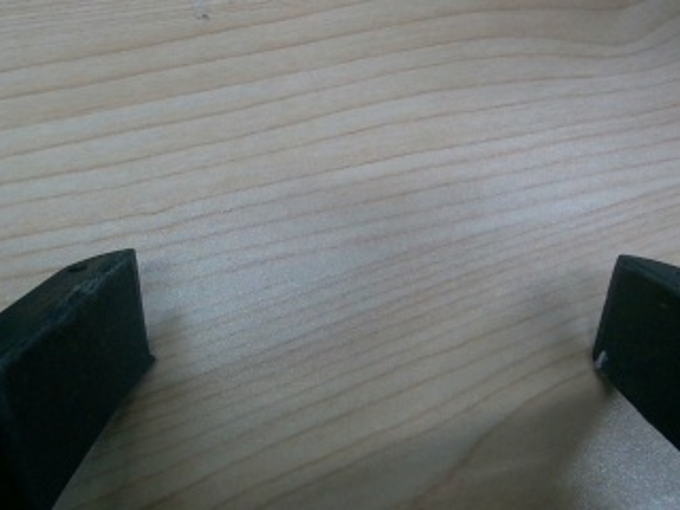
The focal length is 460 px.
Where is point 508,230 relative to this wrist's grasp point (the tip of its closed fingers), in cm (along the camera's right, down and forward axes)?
(3.6, -1.4, 0.2)

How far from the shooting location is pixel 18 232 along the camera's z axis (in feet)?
0.364

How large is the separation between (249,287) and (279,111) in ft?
0.174

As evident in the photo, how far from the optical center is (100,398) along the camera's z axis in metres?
0.072

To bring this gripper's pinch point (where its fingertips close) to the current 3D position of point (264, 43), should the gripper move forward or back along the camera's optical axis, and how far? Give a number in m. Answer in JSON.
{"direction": "forward", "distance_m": 0.026}

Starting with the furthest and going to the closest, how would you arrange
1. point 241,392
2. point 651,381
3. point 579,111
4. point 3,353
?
point 579,111, point 241,392, point 651,381, point 3,353

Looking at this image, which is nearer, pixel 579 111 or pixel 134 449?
pixel 134 449

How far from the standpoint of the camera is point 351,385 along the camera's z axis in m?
0.099

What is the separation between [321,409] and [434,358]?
0.027 metres

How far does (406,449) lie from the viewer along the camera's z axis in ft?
0.307

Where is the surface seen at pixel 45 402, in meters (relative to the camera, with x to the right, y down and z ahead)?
(-0.039, 0.020, 0.060)

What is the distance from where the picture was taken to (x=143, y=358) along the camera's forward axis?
89 millimetres

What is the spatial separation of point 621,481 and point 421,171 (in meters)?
0.081

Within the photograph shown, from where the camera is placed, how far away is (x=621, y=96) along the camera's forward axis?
134 millimetres

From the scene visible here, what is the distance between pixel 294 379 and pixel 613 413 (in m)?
0.068

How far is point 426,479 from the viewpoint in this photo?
9.1cm

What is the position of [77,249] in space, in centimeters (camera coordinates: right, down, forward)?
(-6.4, -0.1, 11.0)

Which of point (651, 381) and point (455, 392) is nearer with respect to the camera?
point (651, 381)

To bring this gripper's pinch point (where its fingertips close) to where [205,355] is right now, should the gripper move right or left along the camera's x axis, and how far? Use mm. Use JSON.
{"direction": "left", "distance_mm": 36}

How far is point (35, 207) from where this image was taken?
0.114 meters

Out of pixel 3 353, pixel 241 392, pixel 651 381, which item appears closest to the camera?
pixel 3 353

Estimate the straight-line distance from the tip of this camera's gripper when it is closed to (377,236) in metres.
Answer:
0.012

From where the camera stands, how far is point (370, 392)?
9.8cm

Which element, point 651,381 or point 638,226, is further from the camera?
point 638,226

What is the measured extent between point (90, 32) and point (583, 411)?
169 mm

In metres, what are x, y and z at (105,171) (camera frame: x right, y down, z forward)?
(-0.062, -0.022, 0.119)
